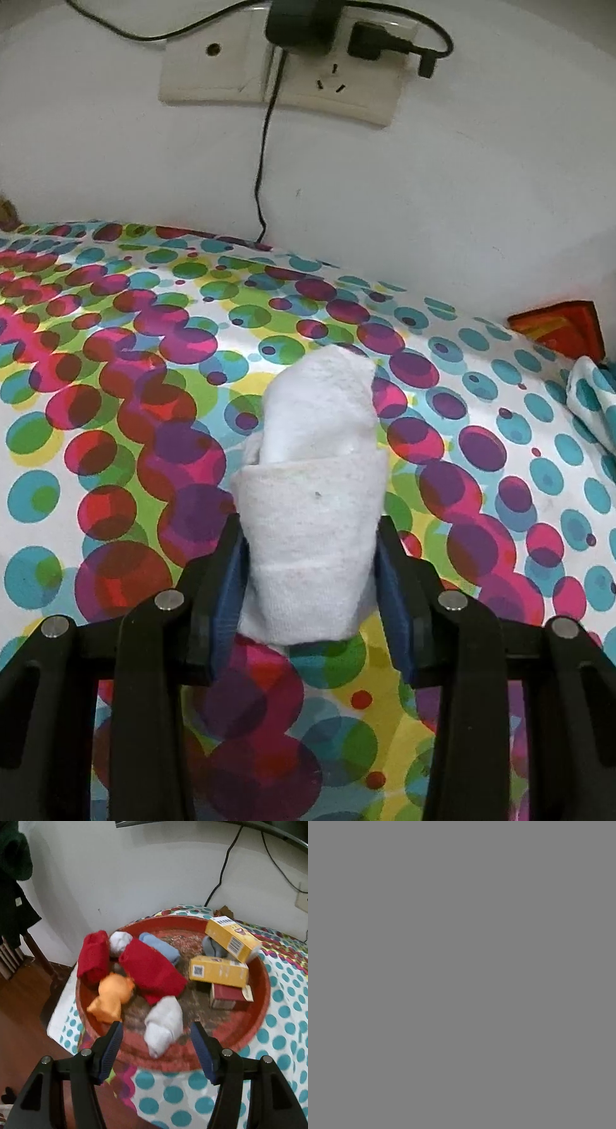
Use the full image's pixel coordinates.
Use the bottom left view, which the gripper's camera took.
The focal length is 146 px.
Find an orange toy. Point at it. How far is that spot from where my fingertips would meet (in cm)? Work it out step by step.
Where the fingertips would meet: at (155, 1022), depth ≈ 13.1 cm
Orange toy: at (111, 996), depth ≈ 19.1 cm
Forward = object depth - fingertip depth = 19.1 - 13.1 = 6.0 cm
Right of the fingertips ≈ -6.1 cm
Down from the fingertips ≈ -1.8 cm
Total distance = sqrt(forward^2 + right^2 + down^2) = sqrt(6.0^2 + (-6.1)^2 + (-1.8)^2) = 8.7 cm
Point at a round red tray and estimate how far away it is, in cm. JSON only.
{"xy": [262, 1001], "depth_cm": 16.5}
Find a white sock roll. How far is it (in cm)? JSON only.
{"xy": [163, 1027], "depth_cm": 16.4}
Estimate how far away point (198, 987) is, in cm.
23.4
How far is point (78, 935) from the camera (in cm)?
75.4
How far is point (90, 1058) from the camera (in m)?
0.069
